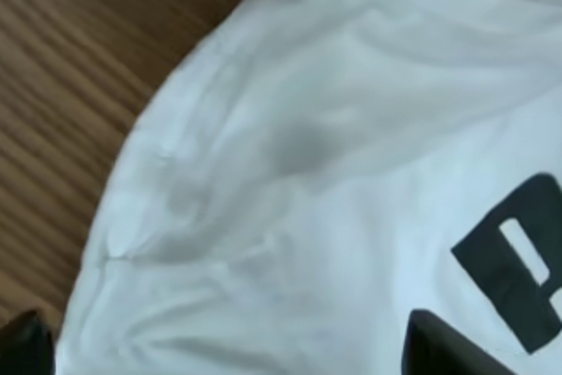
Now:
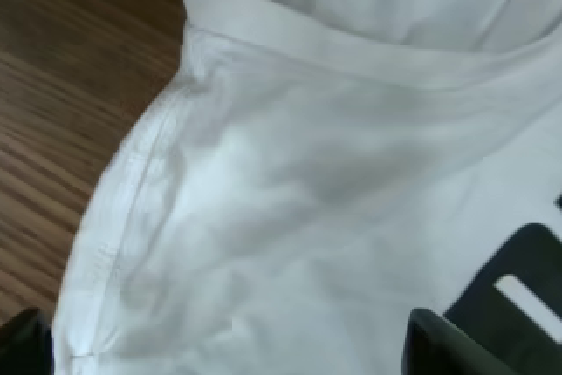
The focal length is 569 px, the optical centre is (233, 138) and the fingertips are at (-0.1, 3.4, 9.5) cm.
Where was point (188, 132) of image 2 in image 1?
[269, 40]
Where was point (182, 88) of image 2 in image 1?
out of view
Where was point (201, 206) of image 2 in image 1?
[259, 119]
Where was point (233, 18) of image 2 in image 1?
out of view
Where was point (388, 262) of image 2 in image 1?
[416, 195]
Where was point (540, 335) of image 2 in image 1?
[525, 275]
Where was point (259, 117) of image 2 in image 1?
[334, 36]
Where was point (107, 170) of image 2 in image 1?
[177, 70]
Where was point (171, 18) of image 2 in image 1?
out of view
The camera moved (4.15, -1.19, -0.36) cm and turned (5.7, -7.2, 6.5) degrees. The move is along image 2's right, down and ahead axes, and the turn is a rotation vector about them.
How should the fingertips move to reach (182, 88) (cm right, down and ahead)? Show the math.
Same point in image 1: out of view, so can't triangulate
Depth: about 17.6 cm
Right of the camera = (x - centre x) * depth / focal length = (182 - 233) * 17.6 / 569 = -1.6 cm
Down from the camera = (y - centre y) * depth / focal length = (88 - 138) * 17.6 / 569 = -1.5 cm
Offset = (right, down, depth) - fingertips = (-1.6, -1.5, 17.6) - (-0.1, 3.4, 9.5) = (-1.5, -4.9, 8.1) cm
Would the fingertips close on that exact spot? no
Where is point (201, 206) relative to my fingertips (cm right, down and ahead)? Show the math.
Same point in image 1: (259, 119)
Lens distortion: small
With the camera's turn undone = (259, 119) rotated by (-5.7, 7.2, -6.5) degrees = (332, 169)
Parallax in x = 332 - 201 = 131 px
Pixels from centre = 332 - 233 = 99 px
Depth = (focal length * move right - pixels from centre * move ahead) / parallax = (569 * 4.15 - 99 * (-0.36)) / 131 = (2361.35 - (-35.64)) / 131 = 2396.99 / 131 = 18.3 cm
Right of the camera = (x - centre x) * depth / focal length = (201 - 233) * 18.3 / 569 = -1.0 cm
Down from the camera = (y - centre y) * depth / focal length = (206 - 138) * 18.3 / 569 = 2.2 cm
Offset = (right, down, depth) - fingertips = (-1.0, 2.2, 18.3) - (-0.1, 3.4, 9.5) = (-0.9, -1.2, 8.8) cm
Would the fingertips close on that exact spot? no
